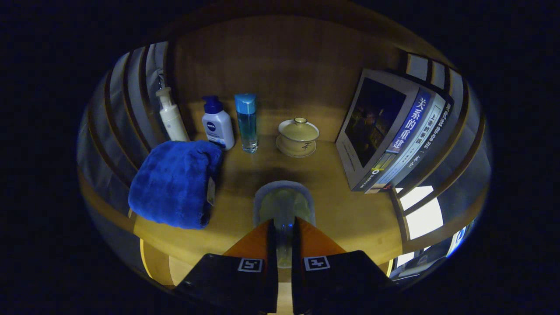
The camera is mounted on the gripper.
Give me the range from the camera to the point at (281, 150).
310 millimeters.

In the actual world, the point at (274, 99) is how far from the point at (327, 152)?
190 millimeters.

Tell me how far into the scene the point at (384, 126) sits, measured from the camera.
168 millimeters.

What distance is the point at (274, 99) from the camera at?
282 millimeters.

